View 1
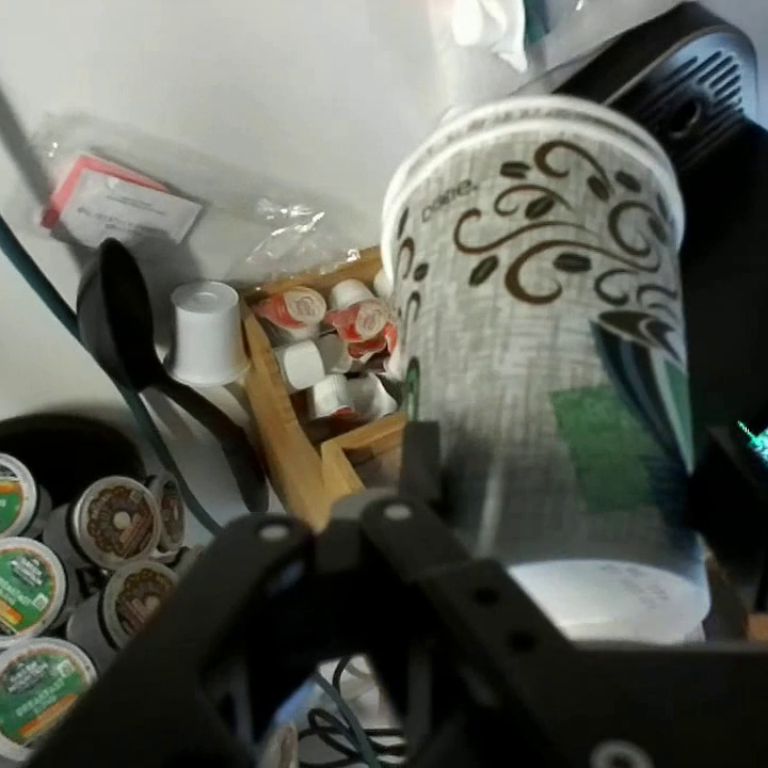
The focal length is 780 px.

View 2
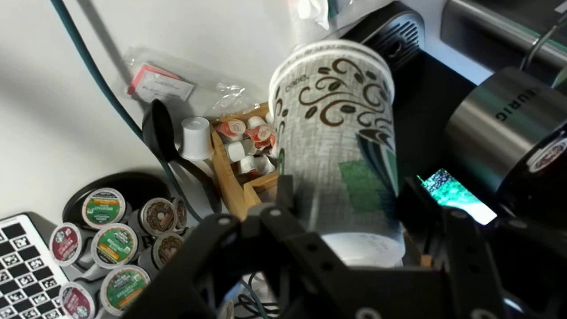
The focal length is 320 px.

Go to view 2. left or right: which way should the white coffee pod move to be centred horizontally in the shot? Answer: Right.
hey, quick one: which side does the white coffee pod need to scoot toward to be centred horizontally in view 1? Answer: Right.
